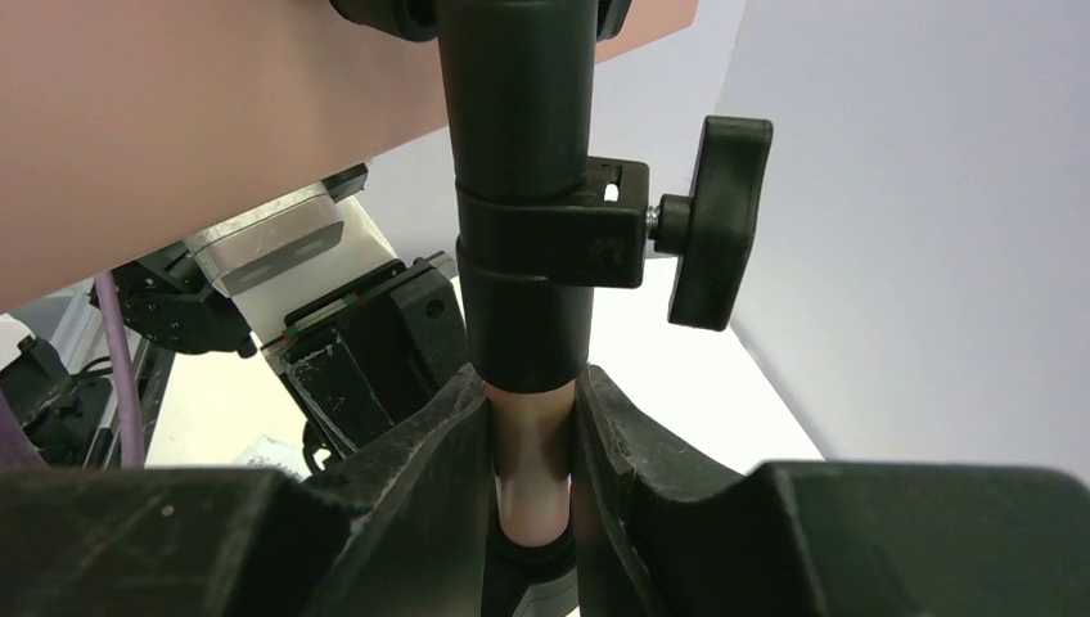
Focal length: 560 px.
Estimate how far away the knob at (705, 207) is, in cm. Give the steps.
Physical span ≈ 3.6 cm
Edge pixels: (685, 324), (721, 118)
Apparent span = √((721 − 685)² + (324 − 118)²) = 209 px
Depth = focal length × physical span / apparent span = 560 × 3.6 / 209 = 9.6 cm
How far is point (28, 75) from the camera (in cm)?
8.0
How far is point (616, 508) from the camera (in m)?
0.071
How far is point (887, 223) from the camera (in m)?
0.535
